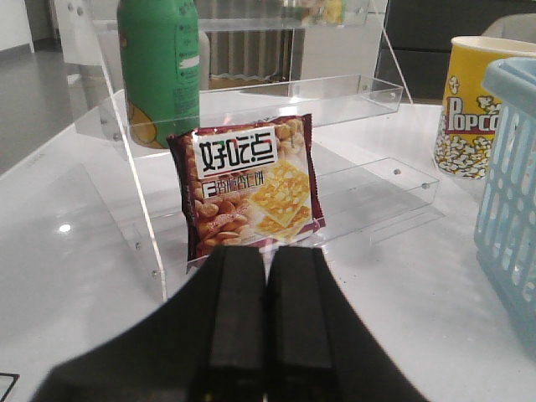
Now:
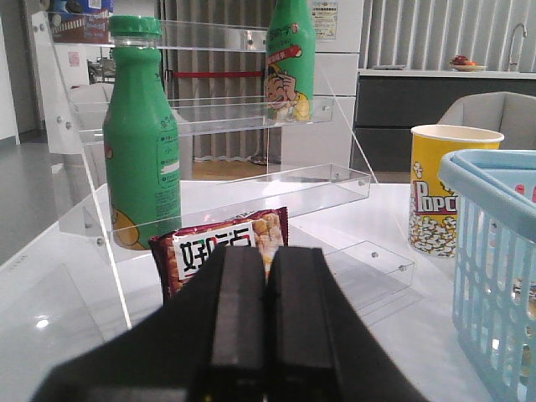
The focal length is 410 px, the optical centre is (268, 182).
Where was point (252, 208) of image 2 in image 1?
[274, 113]
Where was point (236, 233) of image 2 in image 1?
[258, 136]
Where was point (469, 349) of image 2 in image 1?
[488, 266]
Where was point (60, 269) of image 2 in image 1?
[78, 168]
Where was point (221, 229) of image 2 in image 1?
[242, 131]
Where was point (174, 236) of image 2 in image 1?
[193, 135]
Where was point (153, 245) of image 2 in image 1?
[171, 144]
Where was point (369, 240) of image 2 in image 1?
[393, 157]
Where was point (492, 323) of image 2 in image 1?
[519, 241]
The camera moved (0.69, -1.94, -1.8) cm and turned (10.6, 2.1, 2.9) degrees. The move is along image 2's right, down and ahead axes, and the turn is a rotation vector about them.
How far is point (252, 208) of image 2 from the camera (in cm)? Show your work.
Match in image 1: (274, 113)
Lens distortion: small
Corrected for the turn = (274, 113) rotated by (-10.6, -2.1, -2.9) degrees = (257, 190)
Parallax in y = 190 - 208 = -18 px
Pixels from centre = 190 - 182 = 8 px
Depth = (focal length * move down - pixels from centre * move ahead) / parallax = (410 * (-1.94) - 8 * (-1.8)) / (-18) = (-795.4 - (-14.4)) / (-18) = -781 / (-18) = 43.4 cm
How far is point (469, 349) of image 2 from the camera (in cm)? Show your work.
Match in image 1: (488, 266)
Lens distortion: small
Corrected for the turn = (488, 266) rotated by (-10.6, -2.1, -2.9) degrees = (486, 335)
Parallax in x = 486 - 469 = 17 px
Pixels from centre = 486 - 268 = 218 px
Depth = (focal length * move right - pixels from centre * move ahead) / parallax = (410 * 0.69 - 218 * (-1.8)) / 17 = (282.9 - (-392.4)) / 17 = 675.3 / 17 = 39.7 cm
